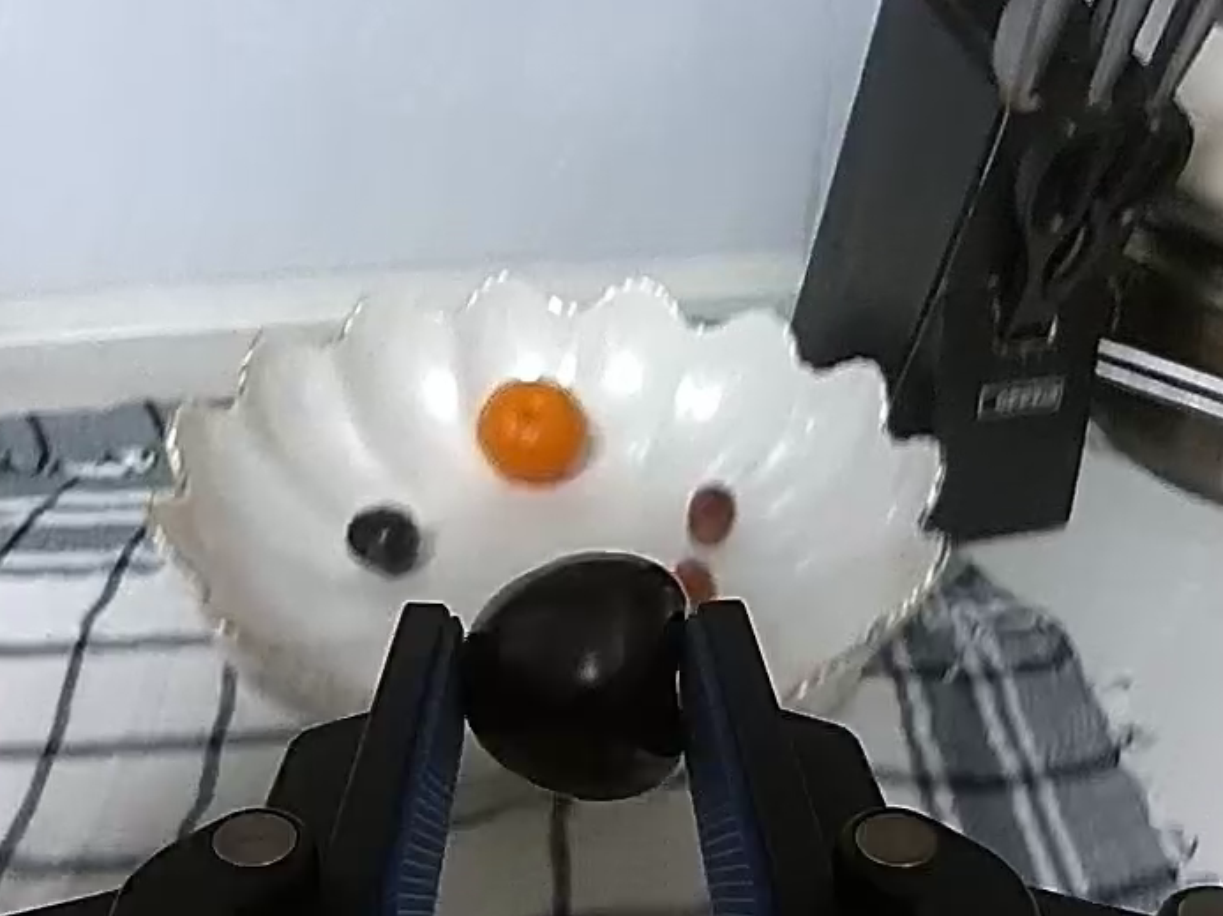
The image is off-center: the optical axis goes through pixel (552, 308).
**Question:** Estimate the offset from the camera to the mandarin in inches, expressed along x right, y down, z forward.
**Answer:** (-0.7, 1.5, 17.9)

